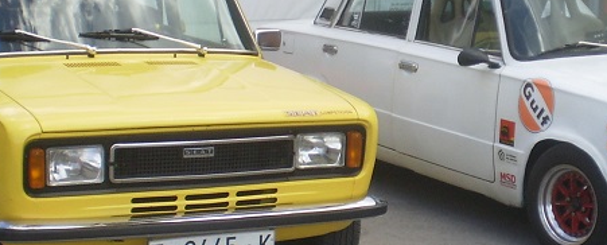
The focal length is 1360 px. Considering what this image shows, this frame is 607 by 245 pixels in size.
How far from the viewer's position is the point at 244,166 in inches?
212

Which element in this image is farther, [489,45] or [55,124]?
[489,45]

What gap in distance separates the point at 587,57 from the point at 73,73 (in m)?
2.73

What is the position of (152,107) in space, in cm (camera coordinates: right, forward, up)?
(-58, 527, 6)

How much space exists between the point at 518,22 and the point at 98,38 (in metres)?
2.24

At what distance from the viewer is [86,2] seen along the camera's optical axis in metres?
6.29

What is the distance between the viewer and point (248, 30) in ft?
21.8

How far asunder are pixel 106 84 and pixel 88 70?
282mm

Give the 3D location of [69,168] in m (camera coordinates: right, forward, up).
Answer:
(-0.87, 5.10, -0.17)

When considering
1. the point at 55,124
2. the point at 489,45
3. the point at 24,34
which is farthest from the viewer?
the point at 489,45

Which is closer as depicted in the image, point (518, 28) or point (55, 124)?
point (55, 124)

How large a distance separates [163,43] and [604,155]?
6.88 feet

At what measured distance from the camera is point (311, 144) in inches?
217

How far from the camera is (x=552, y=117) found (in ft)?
21.4

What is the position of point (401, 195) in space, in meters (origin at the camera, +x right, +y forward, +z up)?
(0.59, 8.15, -0.44)

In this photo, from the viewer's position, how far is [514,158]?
22.3 feet

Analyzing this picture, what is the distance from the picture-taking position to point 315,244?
6.00 m

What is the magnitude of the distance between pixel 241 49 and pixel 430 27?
158cm

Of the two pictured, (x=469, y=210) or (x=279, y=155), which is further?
(x=469, y=210)

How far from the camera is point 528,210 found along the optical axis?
677 centimetres

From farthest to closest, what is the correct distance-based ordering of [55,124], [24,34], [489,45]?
[489,45]
[24,34]
[55,124]

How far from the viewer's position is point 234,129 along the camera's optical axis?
5307 mm

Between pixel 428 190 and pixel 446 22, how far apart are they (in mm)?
1206
